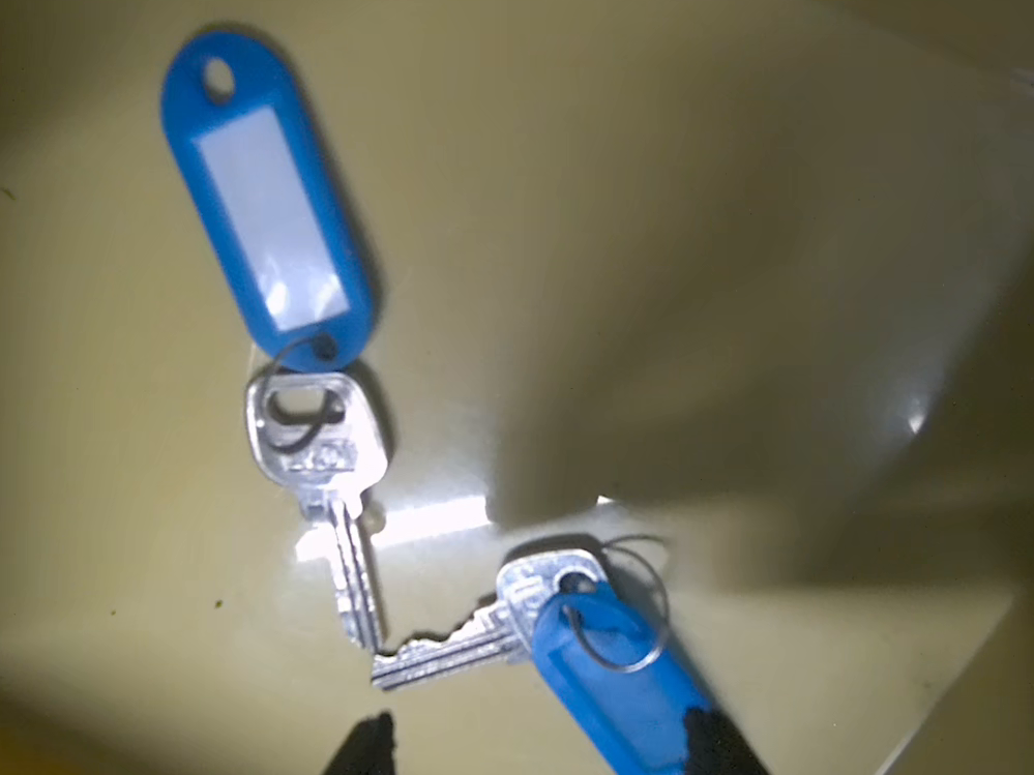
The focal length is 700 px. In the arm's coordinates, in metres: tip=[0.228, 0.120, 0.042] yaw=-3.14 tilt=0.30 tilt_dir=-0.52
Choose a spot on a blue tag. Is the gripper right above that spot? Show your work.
Blue tag: at (274, 208)
Going straight down, the gripper lands at: (569, 614)
Gap right in the picture: about -0.046 m
Gap up in the picture: about 0.063 m
Picture right, in the arm's axes = (cos(yaw), sin(yaw)) = (cos(-3.14), sin(-3.14)) = (-1.000, -0.002)
Picture up, in the arm's axes = (-sin(yaw), cos(yaw)) = (0.002, -1.000)
Move = gap right * picture right + gap up * picture up = -0.046 * (-1.000, -0.002) + 0.063 * (0.002, -1.000) = (0.046, -0.063) m
Goal = tip + move = (0.228, 0.120) + (0.046, -0.063) = (0.274, 0.057) m
Distance to move = sqrt(0.046^2 + (-0.063)^2) = 0.078 m
Lined up (within 0.02 m)? 0.078 >= 0.02, so no
